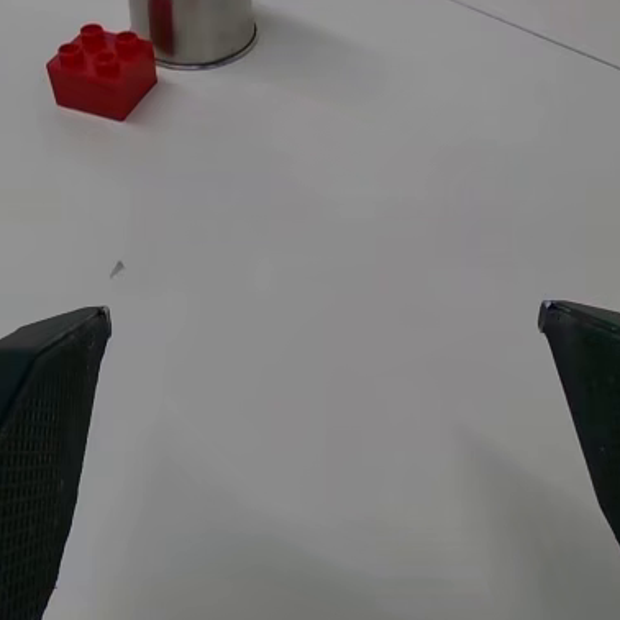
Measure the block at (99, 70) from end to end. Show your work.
Real span ≈ 4.1 cm
Endpoints: (51, 58), (155, 84)
Span in pixels = sqrt((155 - 51)^2 + (84 - 58)^2) = 107 px
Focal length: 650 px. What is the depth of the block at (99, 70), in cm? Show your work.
Depth = focal length * real span / span in pixels = 650 * 4.1 / 107 = 24.9 cm
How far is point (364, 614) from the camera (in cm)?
11.6
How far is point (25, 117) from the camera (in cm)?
25.6
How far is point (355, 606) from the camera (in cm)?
11.8
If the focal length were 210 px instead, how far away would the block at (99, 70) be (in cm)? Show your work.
Depth = focal length * real span / span in pixels = 210 * 4.1 / 107 = 8.0 cm
